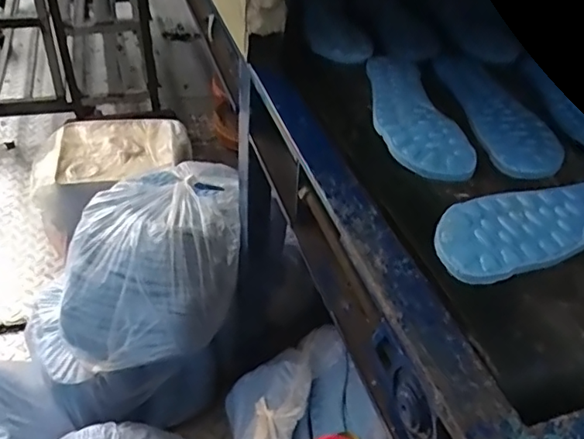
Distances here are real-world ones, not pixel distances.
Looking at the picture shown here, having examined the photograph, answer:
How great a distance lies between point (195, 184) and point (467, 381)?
74.7 centimetres

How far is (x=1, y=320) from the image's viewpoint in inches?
47.40

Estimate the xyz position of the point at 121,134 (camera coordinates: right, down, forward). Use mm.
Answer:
(-388, -193, 1241)

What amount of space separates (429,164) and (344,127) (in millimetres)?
114

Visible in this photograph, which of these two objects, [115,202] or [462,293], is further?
[115,202]

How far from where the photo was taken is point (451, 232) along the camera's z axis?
17.38 inches

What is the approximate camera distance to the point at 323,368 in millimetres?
958

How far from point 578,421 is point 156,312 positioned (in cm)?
65.1

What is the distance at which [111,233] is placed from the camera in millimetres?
922

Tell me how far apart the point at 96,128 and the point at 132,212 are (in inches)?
15.77

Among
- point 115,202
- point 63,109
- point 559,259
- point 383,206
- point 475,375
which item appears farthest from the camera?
point 63,109

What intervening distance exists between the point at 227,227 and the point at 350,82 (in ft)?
1.08

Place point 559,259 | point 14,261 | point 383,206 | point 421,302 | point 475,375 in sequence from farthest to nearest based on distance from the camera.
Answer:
point 14,261, point 383,206, point 559,259, point 421,302, point 475,375

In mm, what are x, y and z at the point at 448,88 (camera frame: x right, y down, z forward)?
(188, -157, 656)

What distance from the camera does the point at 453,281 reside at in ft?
1.33

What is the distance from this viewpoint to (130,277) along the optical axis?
0.86 meters

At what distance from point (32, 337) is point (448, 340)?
0.84 metres

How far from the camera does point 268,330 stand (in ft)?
3.54

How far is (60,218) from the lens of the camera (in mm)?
1102

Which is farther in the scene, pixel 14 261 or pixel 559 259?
pixel 14 261

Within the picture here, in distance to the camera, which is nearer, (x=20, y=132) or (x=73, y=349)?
(x=73, y=349)

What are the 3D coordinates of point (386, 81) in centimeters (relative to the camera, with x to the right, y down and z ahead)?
(11.3, -16.5, 65.5)

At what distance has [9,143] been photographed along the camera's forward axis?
173.6 cm
